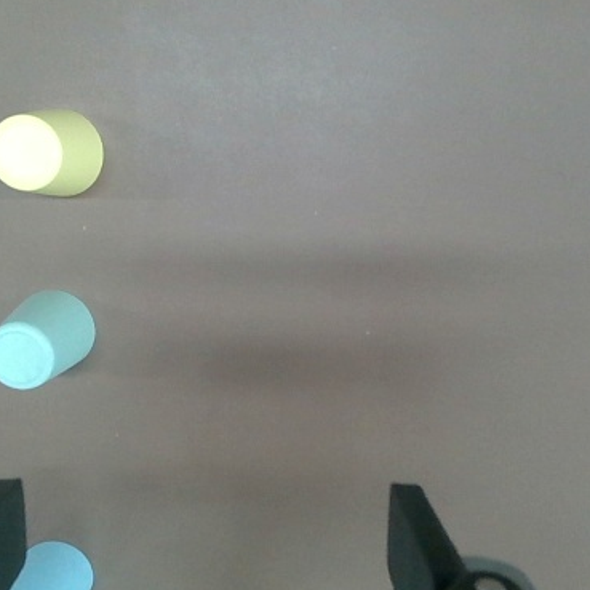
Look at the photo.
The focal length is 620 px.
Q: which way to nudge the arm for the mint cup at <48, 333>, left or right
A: Left for the mint cup at <48, 333>.
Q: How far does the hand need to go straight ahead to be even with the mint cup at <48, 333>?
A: About 0.333 meters.
